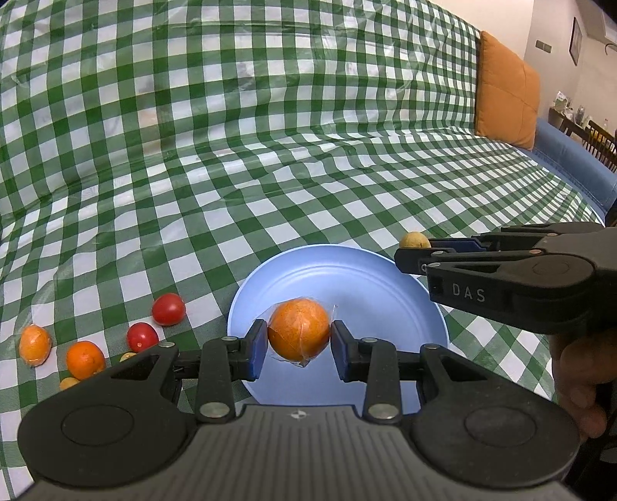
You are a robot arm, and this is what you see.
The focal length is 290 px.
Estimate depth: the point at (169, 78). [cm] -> It's 37.4 centimeters away.
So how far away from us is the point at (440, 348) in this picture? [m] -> About 0.090 meters.
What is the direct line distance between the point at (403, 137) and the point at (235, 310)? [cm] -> I get 57.8 centimeters.
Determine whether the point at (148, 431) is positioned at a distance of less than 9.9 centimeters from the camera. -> yes
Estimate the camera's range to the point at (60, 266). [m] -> The point at (60, 266) sits about 0.265 meters away.
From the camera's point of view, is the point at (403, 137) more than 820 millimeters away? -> no
